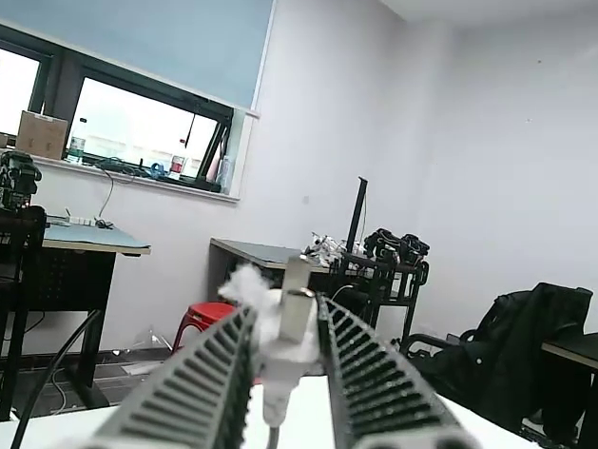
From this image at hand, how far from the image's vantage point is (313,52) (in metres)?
2.046

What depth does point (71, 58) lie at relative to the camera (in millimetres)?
1554

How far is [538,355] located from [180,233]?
1352mm

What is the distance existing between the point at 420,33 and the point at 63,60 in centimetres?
173.5

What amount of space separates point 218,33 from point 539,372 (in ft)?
5.349

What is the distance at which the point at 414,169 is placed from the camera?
2.300 meters

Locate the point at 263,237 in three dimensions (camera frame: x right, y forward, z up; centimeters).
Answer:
(-16.8, 205.2, -6.1)

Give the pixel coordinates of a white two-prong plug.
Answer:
(293, 318)

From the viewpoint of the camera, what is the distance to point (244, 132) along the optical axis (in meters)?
1.905

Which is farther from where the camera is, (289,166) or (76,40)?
(289,166)

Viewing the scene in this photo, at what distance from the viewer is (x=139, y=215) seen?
5.637 ft

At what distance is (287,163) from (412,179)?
2.286 feet

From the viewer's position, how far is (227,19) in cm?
177.8

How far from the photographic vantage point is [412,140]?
90.68 inches

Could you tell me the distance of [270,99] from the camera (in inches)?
77.18

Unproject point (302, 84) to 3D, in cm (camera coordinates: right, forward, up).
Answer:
(1.8, 204.3, 66.4)

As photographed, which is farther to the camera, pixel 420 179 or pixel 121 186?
pixel 420 179

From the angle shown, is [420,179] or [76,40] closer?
[76,40]
